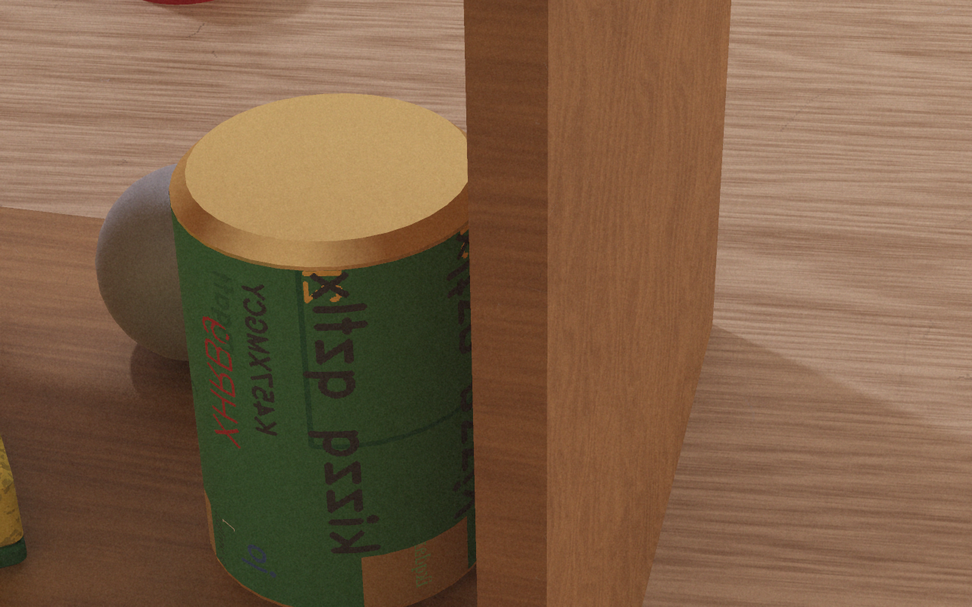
[INFO] the can near (331, 347) to pixel (897, 180) straight line: 30.1 cm
[INFO] further back: pixel (146, 604) or pixel (180, 141): pixel (180, 141)
[INFO] viewer distance to pixel (897, 180): 70.2 cm
[INFO] line length pixel (304, 180) to pixel (146, 604): 12.0 cm
[INFO] pixel (180, 141)–pixel (194, 150) distance: 25.2 cm
